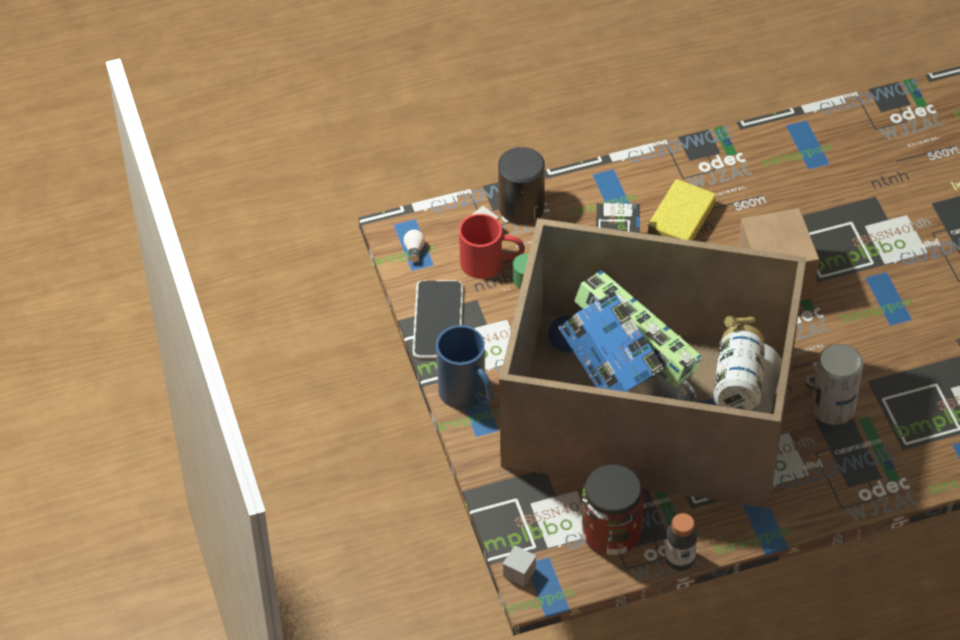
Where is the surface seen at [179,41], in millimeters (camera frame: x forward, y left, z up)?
(5417, 614, 569)

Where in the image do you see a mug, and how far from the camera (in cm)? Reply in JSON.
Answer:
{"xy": [484, 246], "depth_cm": 408.1}

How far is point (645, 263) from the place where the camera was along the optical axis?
394.8 centimetres

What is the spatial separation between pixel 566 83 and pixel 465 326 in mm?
1483

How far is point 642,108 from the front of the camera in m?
5.287

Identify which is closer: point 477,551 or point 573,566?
point 573,566

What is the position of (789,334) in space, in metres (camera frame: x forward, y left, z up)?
(3.793, -0.443, -0.021)

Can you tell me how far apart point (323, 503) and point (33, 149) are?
103.9 cm

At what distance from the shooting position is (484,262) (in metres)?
4.112

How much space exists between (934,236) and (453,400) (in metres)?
0.824

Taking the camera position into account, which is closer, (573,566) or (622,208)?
(573,566)

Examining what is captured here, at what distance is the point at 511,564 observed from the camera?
12.406 ft

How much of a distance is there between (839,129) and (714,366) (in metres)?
0.533

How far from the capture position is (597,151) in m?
5.220

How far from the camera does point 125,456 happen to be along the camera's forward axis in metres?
4.791

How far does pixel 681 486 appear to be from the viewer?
3.874 meters

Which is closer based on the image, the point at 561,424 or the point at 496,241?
the point at 561,424

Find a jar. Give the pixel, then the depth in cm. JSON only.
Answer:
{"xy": [740, 368], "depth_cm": 379.6}

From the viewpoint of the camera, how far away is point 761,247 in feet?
13.281
